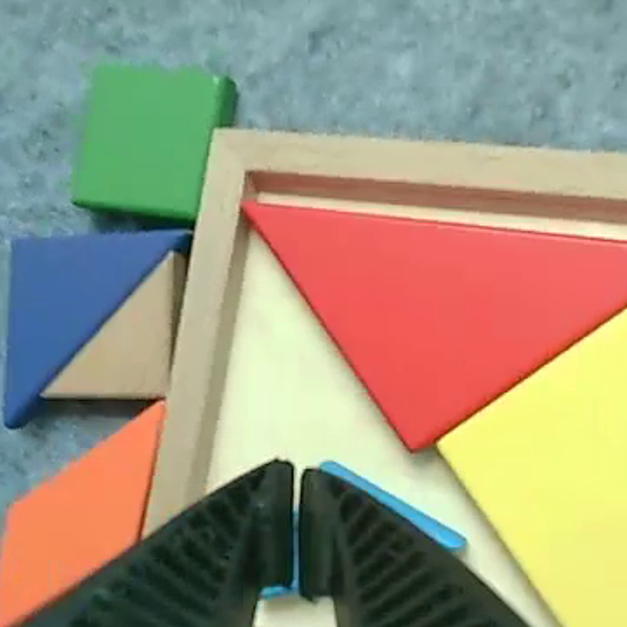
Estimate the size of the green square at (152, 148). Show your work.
Real size ≈ 3.5 cm
Endpoints: (143, 216), (165, 68)
Size in pixels = √((165 - 143)² + (216 - 68)²) = 150 px
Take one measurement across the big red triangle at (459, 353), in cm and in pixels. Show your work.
Real size ≈ 4.1 cm
Endpoints: (451, 428), (473, 224)
Size in pixels = √((473 - 451)² + (428 - 224)²) = 205 px
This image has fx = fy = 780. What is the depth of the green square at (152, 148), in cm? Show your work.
Depth = focal length × real size / size in pixels = 780 × 3.5 / 150 = 18.2 cm
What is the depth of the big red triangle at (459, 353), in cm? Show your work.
Depth = focal length × real size / size in pixels = 780 × 4.1 / 205 = 15.6 cm
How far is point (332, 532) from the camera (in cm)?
11.1
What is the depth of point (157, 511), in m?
0.174
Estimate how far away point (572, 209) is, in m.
0.157
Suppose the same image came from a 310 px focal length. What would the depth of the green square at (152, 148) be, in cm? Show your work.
Depth = focal length × real size / size in pixels = 310 × 3.5 / 150 = 7.2 cm
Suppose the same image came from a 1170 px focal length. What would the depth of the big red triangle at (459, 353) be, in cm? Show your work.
Depth = focal length × real size / size in pixels = 1170 × 4.1 / 205 = 23.4 cm
